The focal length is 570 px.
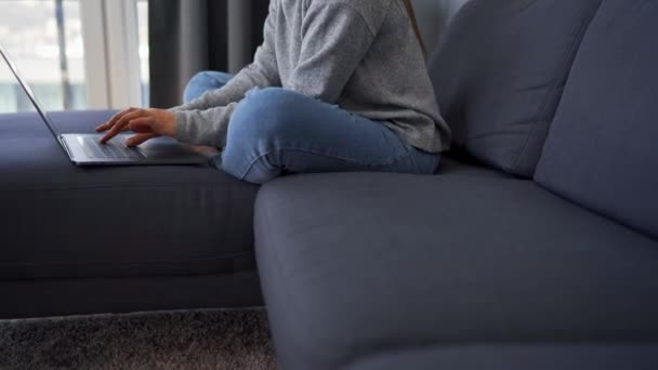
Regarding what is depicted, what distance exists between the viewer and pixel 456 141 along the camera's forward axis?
128 centimetres

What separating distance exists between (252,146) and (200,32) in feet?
4.78

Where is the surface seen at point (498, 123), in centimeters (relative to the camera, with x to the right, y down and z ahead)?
(33, -12, 112)

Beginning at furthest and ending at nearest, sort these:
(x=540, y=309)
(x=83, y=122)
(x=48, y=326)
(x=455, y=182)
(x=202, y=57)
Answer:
(x=202, y=57) → (x=83, y=122) → (x=48, y=326) → (x=455, y=182) → (x=540, y=309)

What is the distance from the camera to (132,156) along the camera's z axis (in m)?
1.03

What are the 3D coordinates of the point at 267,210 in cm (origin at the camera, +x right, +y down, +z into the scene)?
(-9, 4, 84)

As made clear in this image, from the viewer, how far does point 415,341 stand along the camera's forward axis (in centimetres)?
47

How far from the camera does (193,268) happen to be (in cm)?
98

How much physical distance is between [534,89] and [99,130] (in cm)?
85

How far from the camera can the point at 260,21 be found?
7.54 feet

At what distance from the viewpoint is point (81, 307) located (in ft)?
3.21

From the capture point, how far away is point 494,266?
582mm

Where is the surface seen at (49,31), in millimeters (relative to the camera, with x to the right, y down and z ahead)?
(-1264, -692, 2578)

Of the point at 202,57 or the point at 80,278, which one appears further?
the point at 202,57

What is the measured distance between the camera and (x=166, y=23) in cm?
229

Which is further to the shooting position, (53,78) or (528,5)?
(53,78)

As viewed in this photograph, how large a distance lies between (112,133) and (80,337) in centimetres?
40

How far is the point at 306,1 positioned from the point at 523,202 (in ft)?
1.91

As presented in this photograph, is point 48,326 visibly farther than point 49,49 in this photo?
No

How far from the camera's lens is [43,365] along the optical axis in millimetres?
1023

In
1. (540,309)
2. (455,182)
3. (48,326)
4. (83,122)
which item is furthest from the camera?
(83,122)

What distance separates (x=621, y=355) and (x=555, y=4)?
815 mm

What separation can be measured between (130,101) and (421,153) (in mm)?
1886
